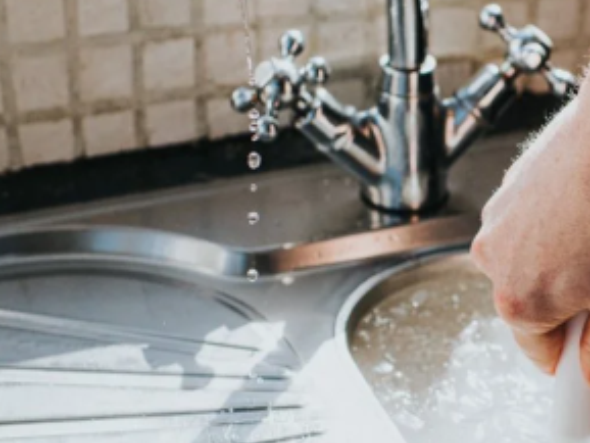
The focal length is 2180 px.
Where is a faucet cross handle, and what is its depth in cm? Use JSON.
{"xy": [282, 88], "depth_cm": 113.0}
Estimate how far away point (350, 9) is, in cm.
126.0
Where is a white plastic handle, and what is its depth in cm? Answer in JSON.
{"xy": [574, 386], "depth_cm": 103.5}
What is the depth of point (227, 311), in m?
1.135
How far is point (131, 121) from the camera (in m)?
1.226
